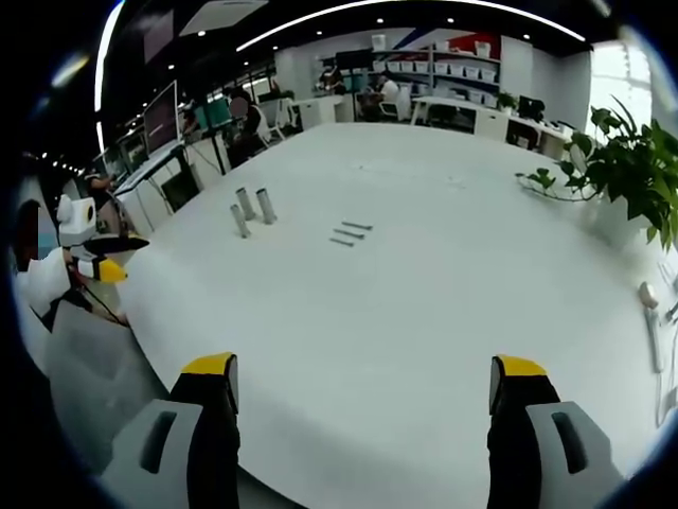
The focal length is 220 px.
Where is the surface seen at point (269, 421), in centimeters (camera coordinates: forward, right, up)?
(16.0, -7.9, -15.3)

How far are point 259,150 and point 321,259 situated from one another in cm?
234.1

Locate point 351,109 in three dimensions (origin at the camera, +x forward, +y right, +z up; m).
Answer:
(3.322, -0.036, 2.623)

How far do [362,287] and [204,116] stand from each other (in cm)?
195.2

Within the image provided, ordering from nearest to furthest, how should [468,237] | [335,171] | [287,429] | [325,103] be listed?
[287,429], [468,237], [335,171], [325,103]

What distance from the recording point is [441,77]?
3.422 meters

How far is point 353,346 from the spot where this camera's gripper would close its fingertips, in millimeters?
93

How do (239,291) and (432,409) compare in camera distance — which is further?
(239,291)

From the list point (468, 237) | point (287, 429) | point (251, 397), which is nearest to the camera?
point (287, 429)

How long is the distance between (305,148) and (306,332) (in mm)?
675

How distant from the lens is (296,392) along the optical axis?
18.2 cm

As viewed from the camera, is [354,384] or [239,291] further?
[239,291]

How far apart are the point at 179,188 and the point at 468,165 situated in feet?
7.355

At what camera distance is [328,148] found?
0.677 m

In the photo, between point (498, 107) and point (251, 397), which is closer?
point (251, 397)

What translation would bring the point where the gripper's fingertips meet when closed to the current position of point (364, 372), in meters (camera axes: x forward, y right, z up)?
(0.068, 0.007, -0.046)

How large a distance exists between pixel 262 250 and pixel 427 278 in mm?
248

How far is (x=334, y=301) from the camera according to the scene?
256 millimetres

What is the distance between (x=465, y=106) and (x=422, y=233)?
285.1cm

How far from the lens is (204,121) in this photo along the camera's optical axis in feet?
4.298

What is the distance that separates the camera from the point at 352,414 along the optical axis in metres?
0.165

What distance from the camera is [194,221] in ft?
1.458

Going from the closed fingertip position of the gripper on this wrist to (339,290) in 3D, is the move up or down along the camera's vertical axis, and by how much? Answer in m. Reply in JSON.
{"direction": "up", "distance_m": 0.025}

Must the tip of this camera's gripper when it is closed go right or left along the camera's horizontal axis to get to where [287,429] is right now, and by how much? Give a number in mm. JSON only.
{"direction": "left", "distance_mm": 64}

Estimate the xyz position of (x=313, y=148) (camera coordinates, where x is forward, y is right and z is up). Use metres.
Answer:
(0.699, -0.138, 0.379)

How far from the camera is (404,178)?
467 mm

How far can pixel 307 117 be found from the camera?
9.713 feet
